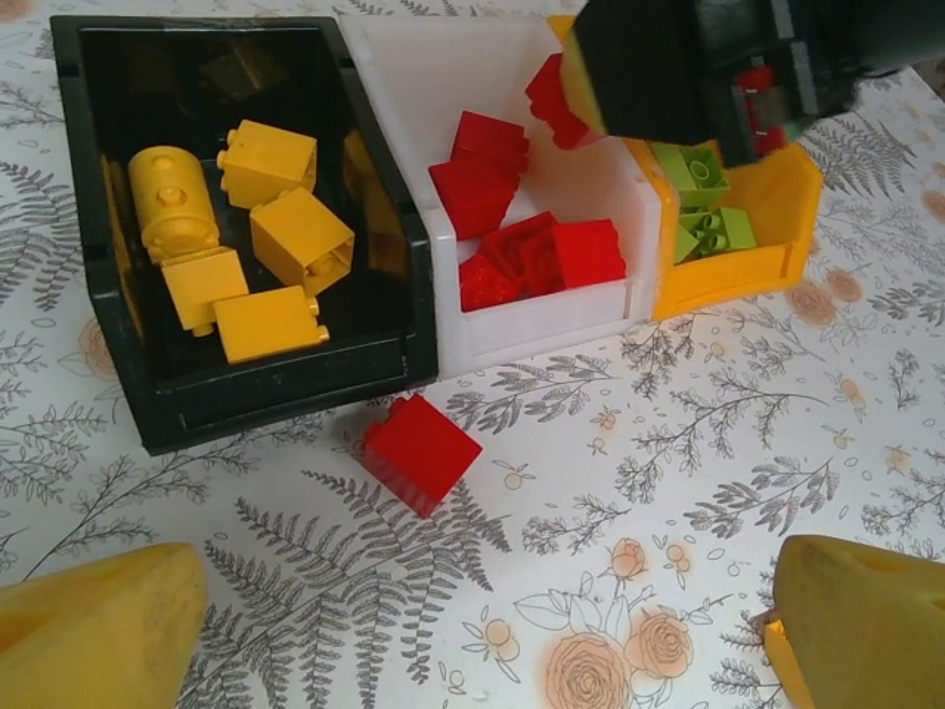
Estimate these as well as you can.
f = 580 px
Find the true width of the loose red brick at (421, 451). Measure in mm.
Approximately 40 millimetres.
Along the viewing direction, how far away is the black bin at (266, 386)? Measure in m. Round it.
Approximately 0.23 metres.
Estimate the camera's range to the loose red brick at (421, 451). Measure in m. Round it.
Approximately 0.24 metres.
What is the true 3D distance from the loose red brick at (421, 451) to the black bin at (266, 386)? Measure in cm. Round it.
Approximately 7 centimetres.
